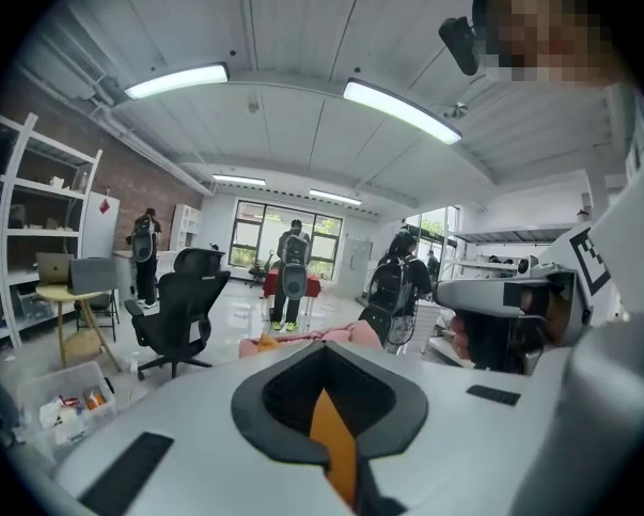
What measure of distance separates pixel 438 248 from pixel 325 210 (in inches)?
197.07

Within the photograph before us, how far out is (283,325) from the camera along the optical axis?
2.368m

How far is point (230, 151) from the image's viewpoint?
257.7cm

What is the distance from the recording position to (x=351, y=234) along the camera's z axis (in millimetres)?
5321

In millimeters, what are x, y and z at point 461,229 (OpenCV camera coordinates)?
(6449, -1371, 6056)

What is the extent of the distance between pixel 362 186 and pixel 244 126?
8.223ft

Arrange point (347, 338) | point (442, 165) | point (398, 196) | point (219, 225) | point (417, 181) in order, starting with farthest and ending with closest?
point (219, 225)
point (398, 196)
point (417, 181)
point (442, 165)
point (347, 338)

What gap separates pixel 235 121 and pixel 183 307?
2555 mm

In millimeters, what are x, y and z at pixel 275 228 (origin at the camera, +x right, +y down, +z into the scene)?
(-1516, -972, 5060)

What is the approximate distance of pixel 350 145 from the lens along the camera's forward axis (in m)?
2.186

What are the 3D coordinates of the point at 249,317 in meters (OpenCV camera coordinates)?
(-1.207, 0.992, 2.449)

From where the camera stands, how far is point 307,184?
12.876 ft

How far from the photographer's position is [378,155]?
2.263m

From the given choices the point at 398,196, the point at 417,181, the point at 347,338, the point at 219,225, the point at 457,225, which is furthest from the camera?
the point at 457,225

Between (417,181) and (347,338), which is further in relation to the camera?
(417,181)

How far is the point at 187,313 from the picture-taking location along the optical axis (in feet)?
2.717

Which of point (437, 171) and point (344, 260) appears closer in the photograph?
point (437, 171)

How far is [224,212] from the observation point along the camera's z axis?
14.728 ft

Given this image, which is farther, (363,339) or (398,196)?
(398,196)

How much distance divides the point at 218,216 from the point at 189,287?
4.652m

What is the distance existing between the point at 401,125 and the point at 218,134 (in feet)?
9.102

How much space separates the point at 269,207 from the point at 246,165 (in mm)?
2146

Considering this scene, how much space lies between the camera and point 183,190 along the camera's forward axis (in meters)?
3.287
